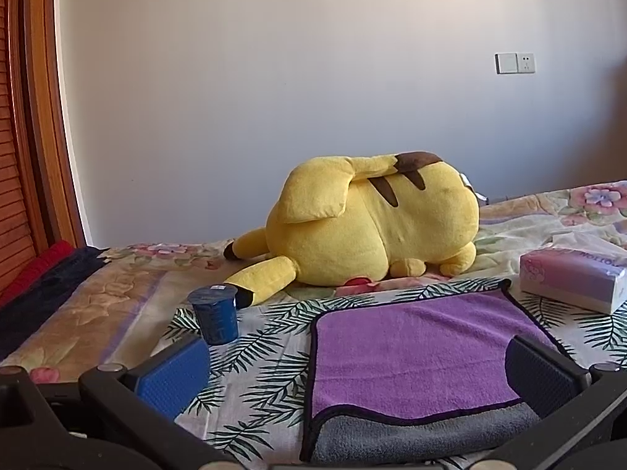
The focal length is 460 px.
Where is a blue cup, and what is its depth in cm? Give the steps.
Pixel: (215, 314)
Edges: (211, 285), (214, 346)
Span in pixels = sqrt((214 - 211)^2 + (346 - 285)^2) = 61 px
True span ≈ 7.9 cm
Depth = focal length * true span / span in pixels = 460 * 7.9 / 61 = 59.6 cm
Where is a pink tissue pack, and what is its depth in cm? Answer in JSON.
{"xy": [576, 280], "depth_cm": 55.3}
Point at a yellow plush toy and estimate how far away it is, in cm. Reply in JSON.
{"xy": [369, 231], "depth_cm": 76.3}
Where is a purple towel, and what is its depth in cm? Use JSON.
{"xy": [412, 351], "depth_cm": 50.3}
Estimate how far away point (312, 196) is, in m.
0.728
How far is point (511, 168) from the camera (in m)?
1.781
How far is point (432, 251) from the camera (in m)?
0.782
